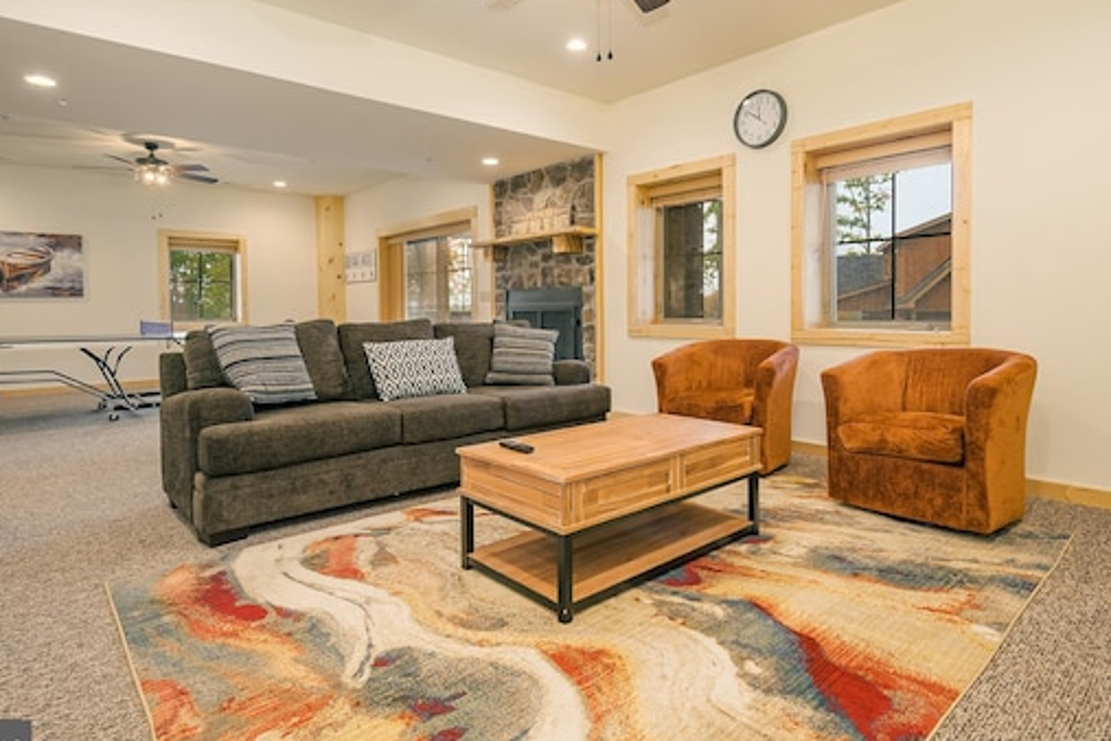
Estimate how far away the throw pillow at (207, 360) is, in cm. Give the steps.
Opposite edges: (198, 329), (208, 388)
Real size ≈ 31.0 cm
Size in pixels = √((208 − 198)² + (388 − 329)²) = 60 px
Focal length ≈ 620 px
Depth = focal length × real size ÷ size in pixels = 620 × 31.0 ÷ 60 = 320.3 cm
